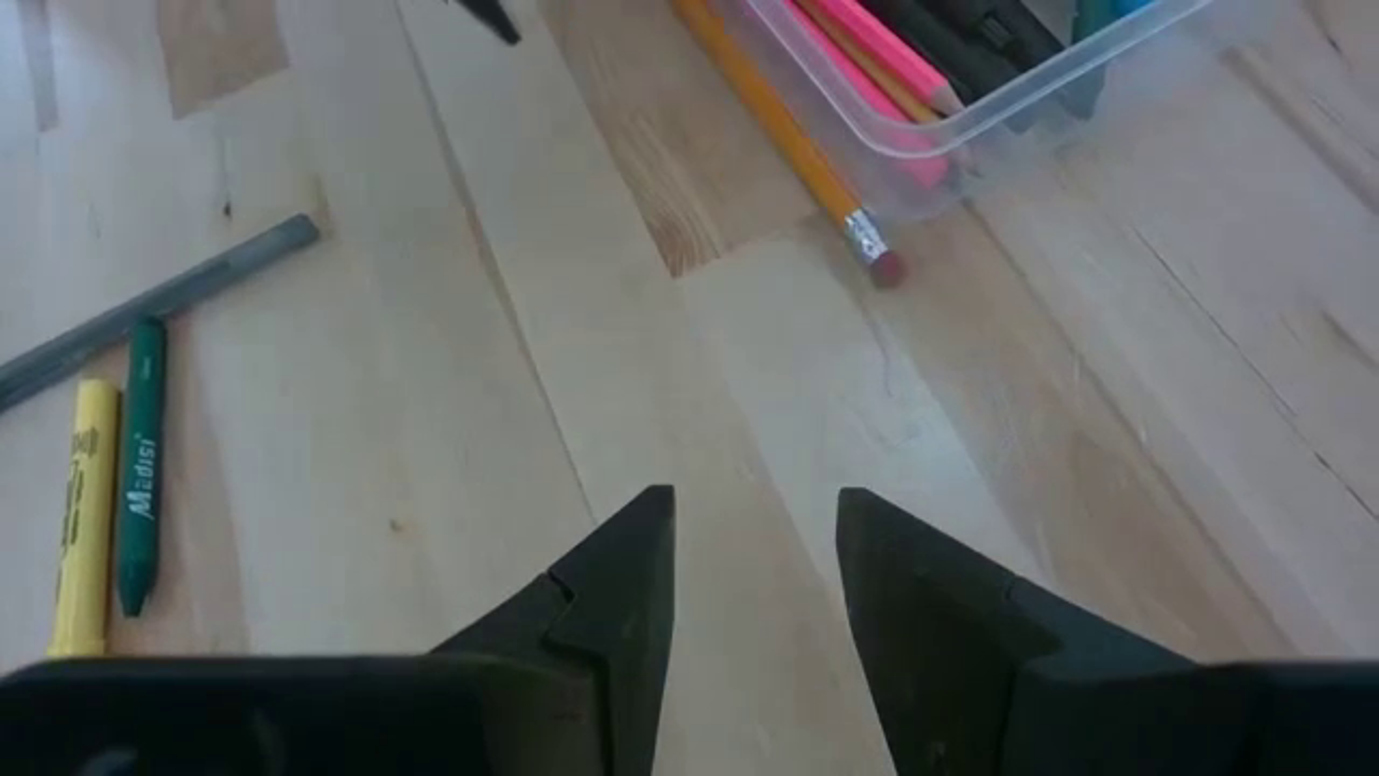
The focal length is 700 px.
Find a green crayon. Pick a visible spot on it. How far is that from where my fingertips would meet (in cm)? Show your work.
Where the fingertips would meet: at (761, 513), depth ≈ 10.9 cm
Green crayon: at (141, 458), depth ≈ 19.7 cm
Forward = object depth − fingertip depth = 19.7 − 10.9 = 8.8 cm
Right of the fingertips ≈ -16.7 cm
Down from the fingertips ≈ 0.0 cm
Total distance = √(forward² + right² + down²) = √(8.8² + (-16.7)² + 0.0²) = 18.9 cm
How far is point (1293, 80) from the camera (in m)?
0.179
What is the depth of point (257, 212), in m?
0.226
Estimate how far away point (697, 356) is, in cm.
18.3
